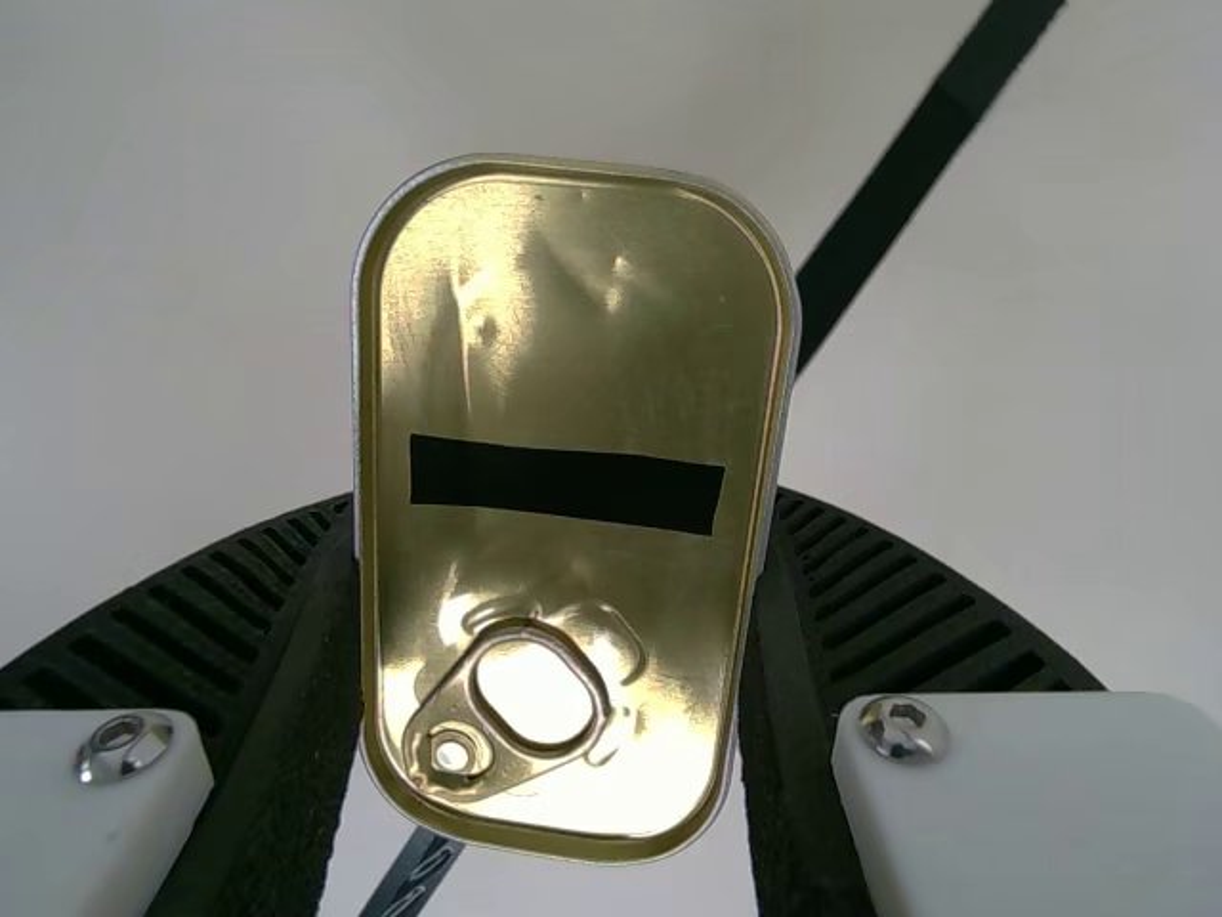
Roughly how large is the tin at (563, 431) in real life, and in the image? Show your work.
Physical span ≈ 9.3 cm
Edge pixels: (518, 851), (592, 164)
Apparent span = √((592 − 518)² + (851 − 164)²) = 691 px
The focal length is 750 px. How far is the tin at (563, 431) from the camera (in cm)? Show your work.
Distance from the camera = focal length × physical span ÷ apparent span = 750 × 9.3 ÷ 691 = 10.1 cm
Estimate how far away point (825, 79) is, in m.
0.227
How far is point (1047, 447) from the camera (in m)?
0.242
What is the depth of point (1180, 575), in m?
0.248
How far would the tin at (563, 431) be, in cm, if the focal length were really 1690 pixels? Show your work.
Distance from the camera = focal length × physical span ÷ apparent span = 1690 × 9.3 ÷ 691 = 22.7 cm
